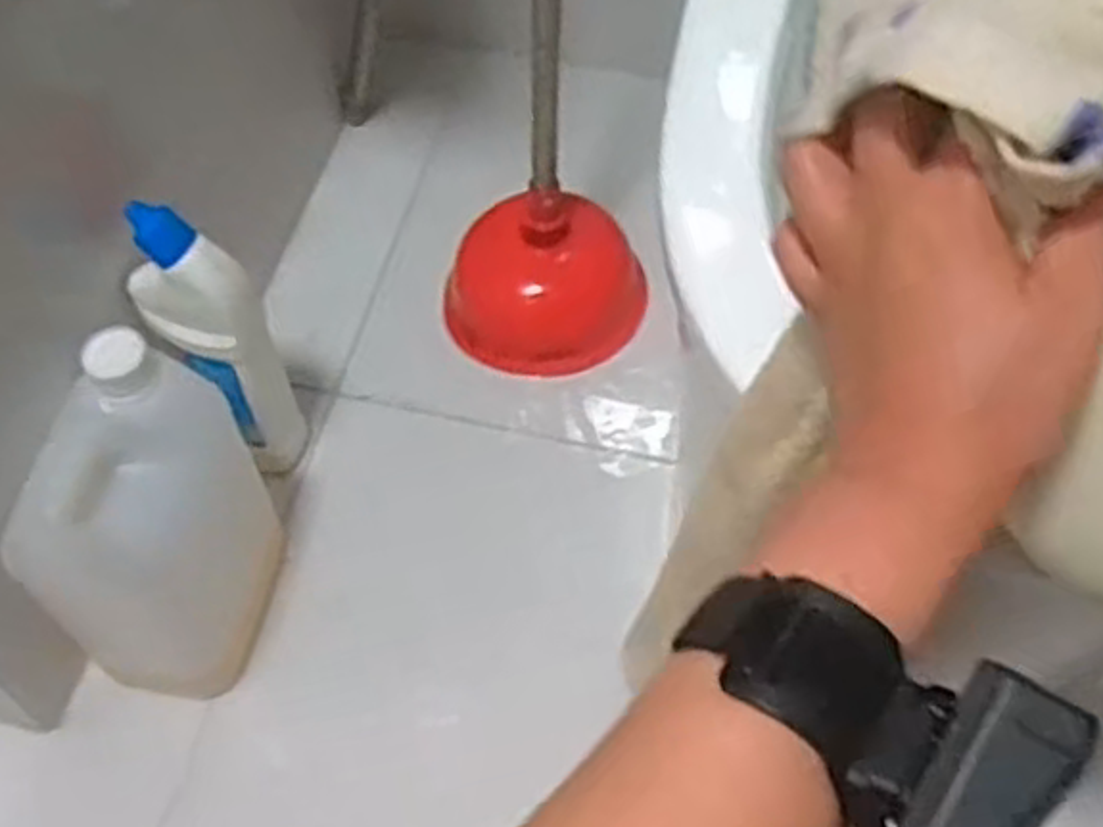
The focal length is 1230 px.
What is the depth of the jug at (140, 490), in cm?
77.4
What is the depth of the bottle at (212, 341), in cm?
82.7
